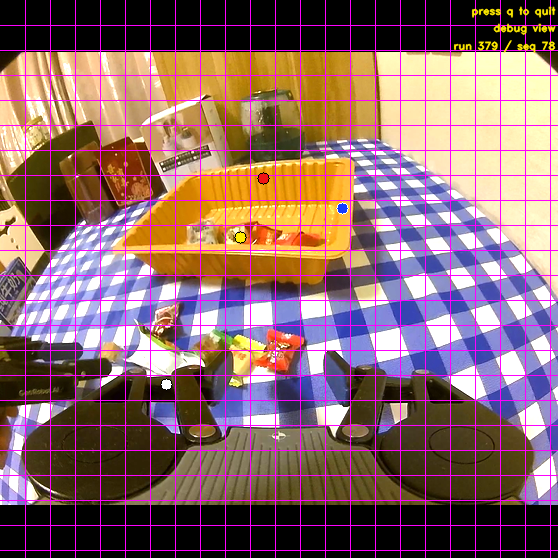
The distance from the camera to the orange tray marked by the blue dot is 9.3 inches.
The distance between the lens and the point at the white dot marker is 3.3 inches.
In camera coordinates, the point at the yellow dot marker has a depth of 12.0 inches.
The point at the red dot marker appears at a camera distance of 14.5 inches.
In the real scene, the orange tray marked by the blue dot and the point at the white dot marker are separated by 8.5 inches, point to point.
